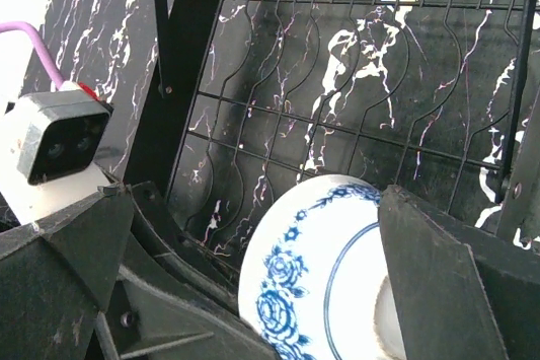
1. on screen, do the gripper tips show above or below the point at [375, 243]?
above
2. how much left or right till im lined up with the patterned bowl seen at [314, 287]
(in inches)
right 1.0 in
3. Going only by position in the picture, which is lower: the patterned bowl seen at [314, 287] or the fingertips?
the patterned bowl seen at [314, 287]
